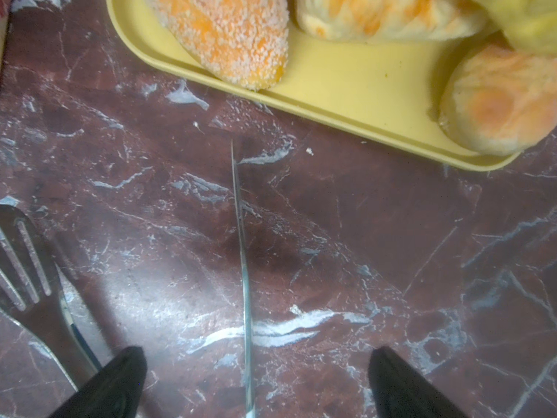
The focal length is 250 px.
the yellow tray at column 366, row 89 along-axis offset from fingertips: 11.6cm
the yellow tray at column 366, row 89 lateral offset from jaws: 7.0cm right
